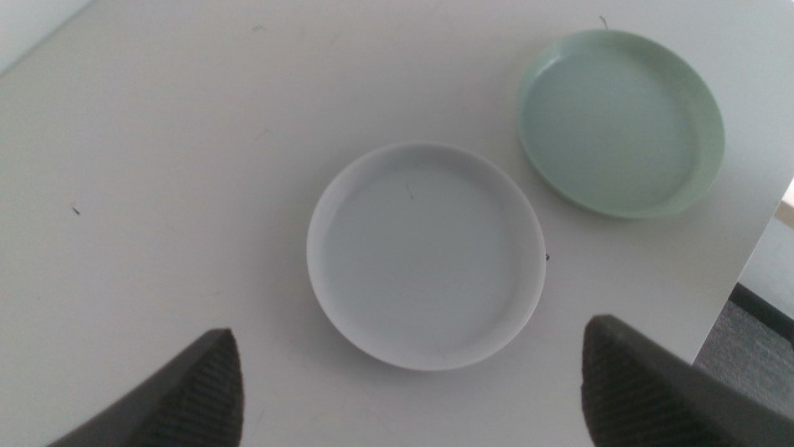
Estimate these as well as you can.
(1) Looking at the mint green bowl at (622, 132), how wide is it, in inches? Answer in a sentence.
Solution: The width of the mint green bowl at (622, 132) is 7.1 in.
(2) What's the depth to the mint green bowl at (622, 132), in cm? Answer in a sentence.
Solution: In camera coordinates, the mint green bowl at (622, 132) has a depth of 51.8 cm.
